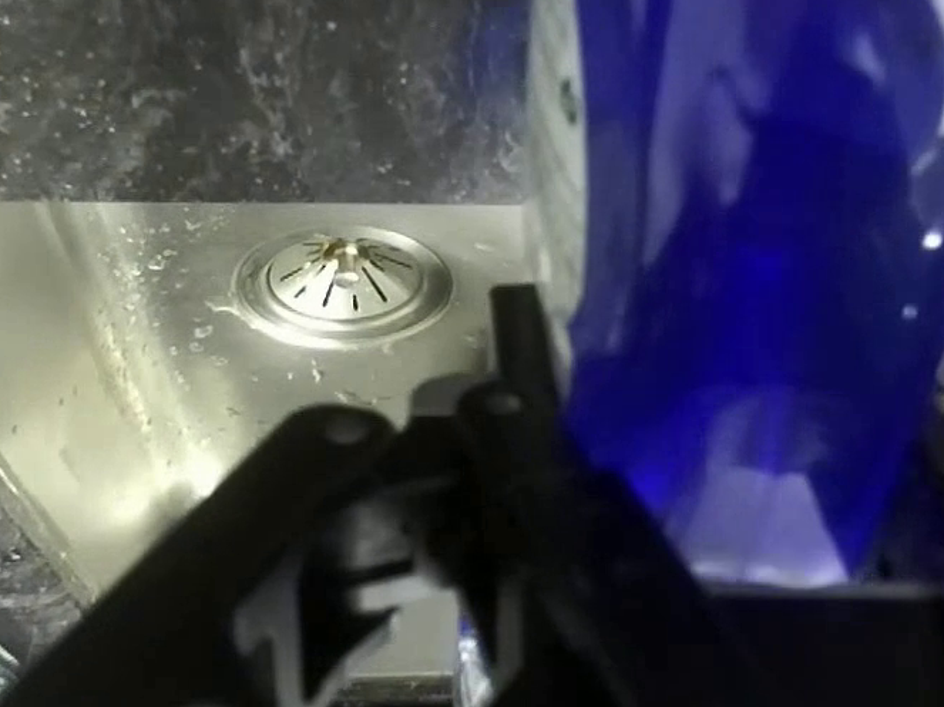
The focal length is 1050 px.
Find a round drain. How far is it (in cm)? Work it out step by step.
Position in the image: (343, 285)
Opposite edges: (240, 297), (447, 273)
Size in pixels = √((447 − 240)² + (297 − 273)²) = 208 px
True size ≈ 11.3 cm
Depth = focal length × true size ÷ size in pixels = 1050 × 11.3 ÷ 208 = 57.0 cm
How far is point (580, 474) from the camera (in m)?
0.10
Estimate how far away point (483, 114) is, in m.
0.24
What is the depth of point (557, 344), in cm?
13.7
